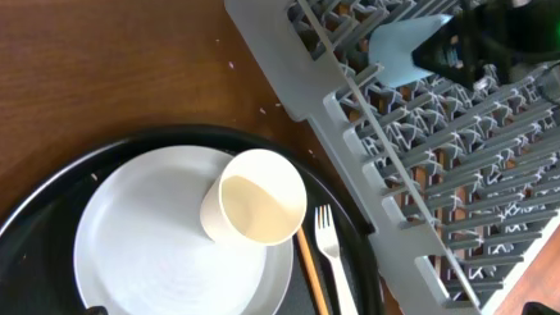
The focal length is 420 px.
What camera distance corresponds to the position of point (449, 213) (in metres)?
0.511

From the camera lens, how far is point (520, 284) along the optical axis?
556mm

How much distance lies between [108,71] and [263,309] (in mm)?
264

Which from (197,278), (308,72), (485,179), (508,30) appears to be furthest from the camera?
(485,179)

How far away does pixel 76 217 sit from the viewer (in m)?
0.351

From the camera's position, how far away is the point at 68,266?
0.338m

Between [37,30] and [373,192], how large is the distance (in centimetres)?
34.2

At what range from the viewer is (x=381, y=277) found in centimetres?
46.0

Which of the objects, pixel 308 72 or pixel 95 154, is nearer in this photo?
pixel 95 154

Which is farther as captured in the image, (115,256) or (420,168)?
(420,168)

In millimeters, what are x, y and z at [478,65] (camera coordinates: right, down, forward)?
(168, -78, 341)

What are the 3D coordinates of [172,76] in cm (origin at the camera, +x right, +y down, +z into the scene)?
(-10.6, -8.1, 43.2)

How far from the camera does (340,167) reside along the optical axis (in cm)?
44.1

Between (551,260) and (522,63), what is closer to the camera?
(522,63)

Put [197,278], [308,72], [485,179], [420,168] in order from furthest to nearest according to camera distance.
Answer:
1. [485,179]
2. [420,168]
3. [308,72]
4. [197,278]

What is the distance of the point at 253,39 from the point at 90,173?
0.224 m

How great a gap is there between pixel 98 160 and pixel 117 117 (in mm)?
53

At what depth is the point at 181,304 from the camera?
36.0 centimetres

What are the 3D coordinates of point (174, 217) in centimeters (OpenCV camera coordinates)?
(-9.3, 5.4, 38.2)

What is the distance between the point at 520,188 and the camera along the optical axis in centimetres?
53.9

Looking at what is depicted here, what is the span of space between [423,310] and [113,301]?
302mm

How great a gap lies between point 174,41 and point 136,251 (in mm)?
217

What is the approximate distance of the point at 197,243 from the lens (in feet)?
1.255
